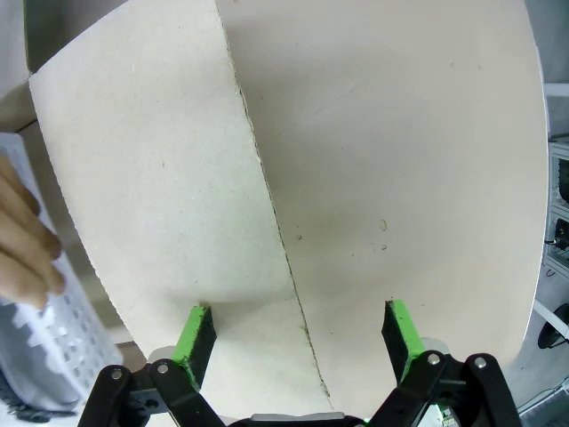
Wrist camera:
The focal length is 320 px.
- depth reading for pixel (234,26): 8.8 inches
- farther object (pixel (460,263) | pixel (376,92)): pixel (460,263)
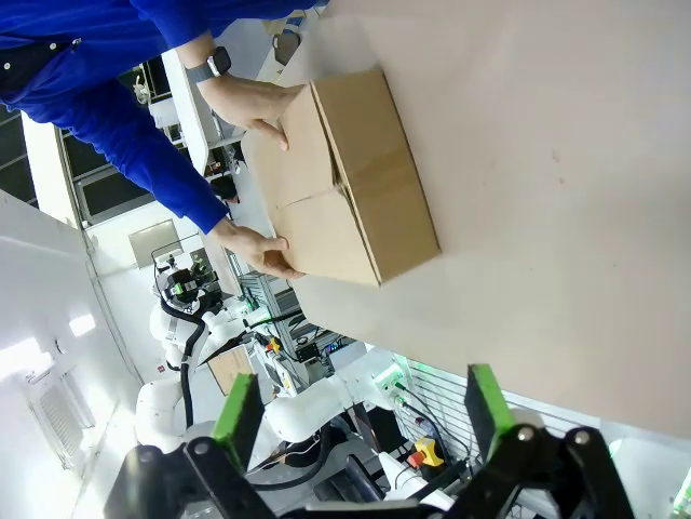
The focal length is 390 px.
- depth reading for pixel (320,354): 99.7 inches
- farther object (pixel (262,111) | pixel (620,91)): pixel (262,111)
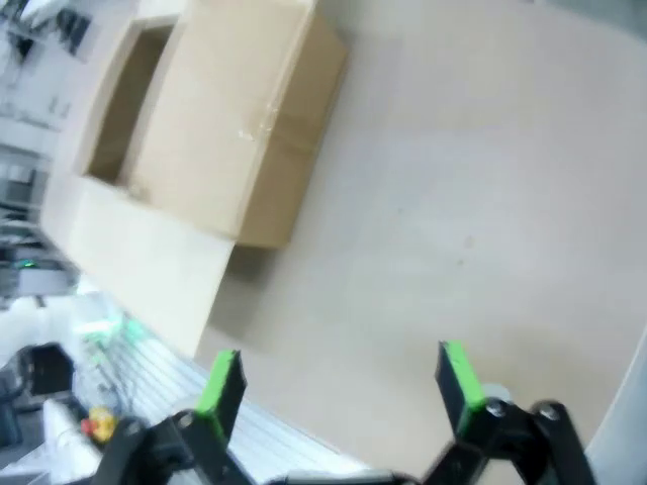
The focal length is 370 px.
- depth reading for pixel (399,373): 14.5 inches
